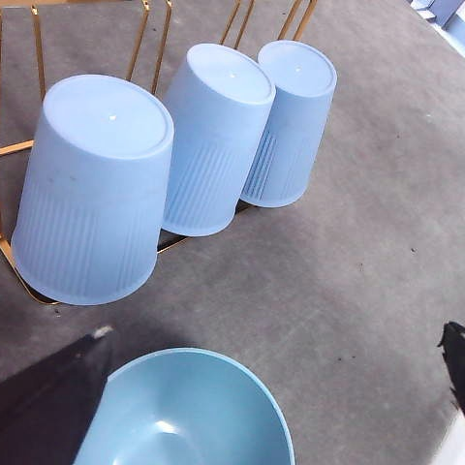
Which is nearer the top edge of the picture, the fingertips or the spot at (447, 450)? The fingertips.
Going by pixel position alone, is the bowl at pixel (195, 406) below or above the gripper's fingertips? Below.
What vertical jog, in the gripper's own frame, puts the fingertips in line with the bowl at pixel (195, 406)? 12.8 centimeters down.
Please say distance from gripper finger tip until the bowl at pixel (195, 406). About 18.1 centimeters.
